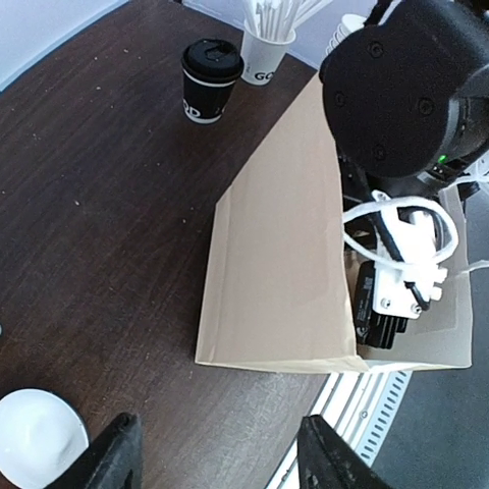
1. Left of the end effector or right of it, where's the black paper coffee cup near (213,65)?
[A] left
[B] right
[A] left
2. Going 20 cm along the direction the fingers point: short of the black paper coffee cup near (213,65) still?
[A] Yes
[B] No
[A] Yes
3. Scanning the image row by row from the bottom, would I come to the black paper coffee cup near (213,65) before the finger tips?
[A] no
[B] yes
[A] no
